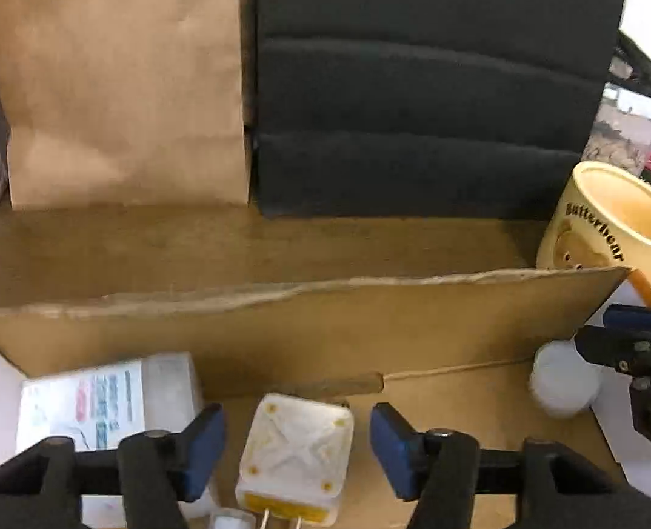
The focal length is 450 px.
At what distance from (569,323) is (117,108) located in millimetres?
323

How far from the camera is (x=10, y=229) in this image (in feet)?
0.976

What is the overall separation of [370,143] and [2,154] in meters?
0.313

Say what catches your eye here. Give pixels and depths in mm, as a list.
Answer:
- white labelled packet (107,406): 151 mm
- cardboard box (276,322): 183 mm
- cream plug adapter (294,458): 156 mm
- brown bag (120,55): 264 mm

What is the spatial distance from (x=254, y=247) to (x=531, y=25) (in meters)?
0.242

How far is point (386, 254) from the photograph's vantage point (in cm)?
30.6

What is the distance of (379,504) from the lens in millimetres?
175

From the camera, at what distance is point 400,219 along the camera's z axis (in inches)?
13.19

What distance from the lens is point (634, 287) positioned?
20.0cm

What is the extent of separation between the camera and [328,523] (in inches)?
5.90

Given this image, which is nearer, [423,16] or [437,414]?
[437,414]

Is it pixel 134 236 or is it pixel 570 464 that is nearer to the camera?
pixel 570 464

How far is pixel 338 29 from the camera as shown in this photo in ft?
0.807

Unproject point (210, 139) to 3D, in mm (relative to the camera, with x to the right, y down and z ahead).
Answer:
(-80, -89, 303)

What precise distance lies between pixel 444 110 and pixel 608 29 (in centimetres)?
14.6

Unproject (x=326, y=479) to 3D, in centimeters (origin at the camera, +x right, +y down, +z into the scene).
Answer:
(0.1, 7.8, 15.2)

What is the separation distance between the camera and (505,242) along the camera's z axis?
0.326m

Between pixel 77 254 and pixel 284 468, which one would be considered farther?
pixel 77 254
